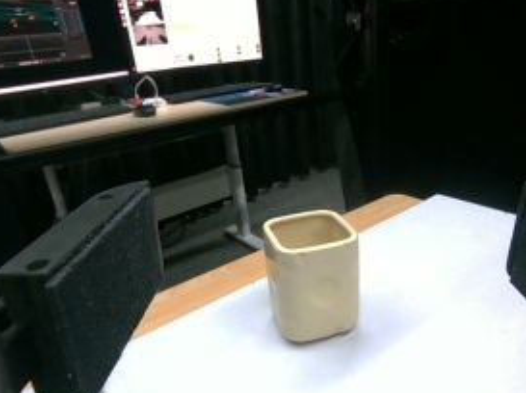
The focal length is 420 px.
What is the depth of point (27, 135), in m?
1.195
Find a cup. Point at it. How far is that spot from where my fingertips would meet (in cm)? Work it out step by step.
Where the fingertips would meet: pixel (341, 227), depth: about 11.2 cm
Cup: pixel (315, 276), depth: about 38.3 cm
Ahead = object depth - fingertip depth = 38.3 - 11.2 = 27.1 cm
Right of the fingertips: about 0.0 cm
Down from the fingertips: about 4.9 cm
Distance = sqrt(ahead^2 + right^2 + down^2) = sqrt(27.1^2 + 0.0^2 + 4.9^2) = 27.5 cm
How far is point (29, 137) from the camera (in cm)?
115.6
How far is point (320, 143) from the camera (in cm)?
289.0
